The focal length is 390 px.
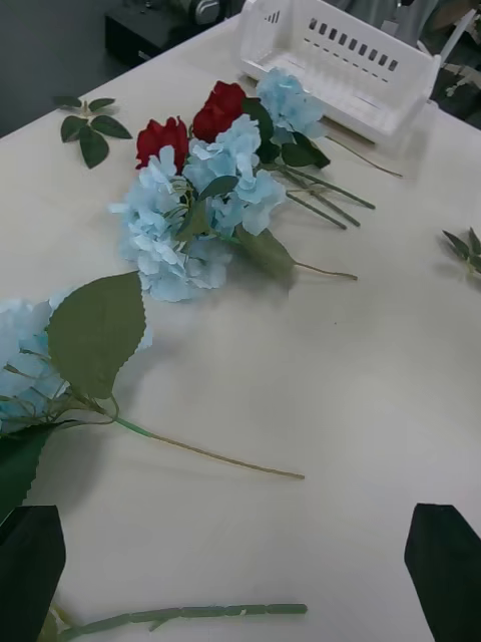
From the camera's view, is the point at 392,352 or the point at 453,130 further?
the point at 453,130

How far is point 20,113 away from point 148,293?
5.776 ft

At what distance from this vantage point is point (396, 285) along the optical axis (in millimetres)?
548

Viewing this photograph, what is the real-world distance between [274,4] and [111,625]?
1004 mm

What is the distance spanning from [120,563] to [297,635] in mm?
142

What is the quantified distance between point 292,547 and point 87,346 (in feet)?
0.762

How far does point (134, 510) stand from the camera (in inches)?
12.07

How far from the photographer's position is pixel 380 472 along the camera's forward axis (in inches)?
15.07

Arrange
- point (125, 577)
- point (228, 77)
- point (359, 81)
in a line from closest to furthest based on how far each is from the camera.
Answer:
point (125, 577) < point (228, 77) < point (359, 81)

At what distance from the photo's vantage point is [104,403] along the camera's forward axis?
13.63 inches

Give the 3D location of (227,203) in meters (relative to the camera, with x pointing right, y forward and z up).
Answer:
(-0.012, 0.451, 0.136)

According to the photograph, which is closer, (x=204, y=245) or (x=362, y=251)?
(x=204, y=245)

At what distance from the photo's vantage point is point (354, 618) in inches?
12.08

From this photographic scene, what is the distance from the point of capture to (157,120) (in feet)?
2.005

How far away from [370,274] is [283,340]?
0.190 m

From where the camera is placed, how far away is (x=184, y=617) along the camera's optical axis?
0.278 meters

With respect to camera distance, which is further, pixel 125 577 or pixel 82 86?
pixel 82 86

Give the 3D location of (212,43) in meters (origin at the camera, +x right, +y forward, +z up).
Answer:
(-0.054, 0.827, 0.591)

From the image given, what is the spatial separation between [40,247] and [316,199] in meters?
0.400

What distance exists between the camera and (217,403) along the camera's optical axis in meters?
0.376

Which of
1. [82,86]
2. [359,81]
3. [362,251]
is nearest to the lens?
[362,251]

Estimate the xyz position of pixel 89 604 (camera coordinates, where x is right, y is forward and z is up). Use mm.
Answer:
(-102, 267, -195)

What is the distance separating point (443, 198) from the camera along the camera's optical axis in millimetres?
728
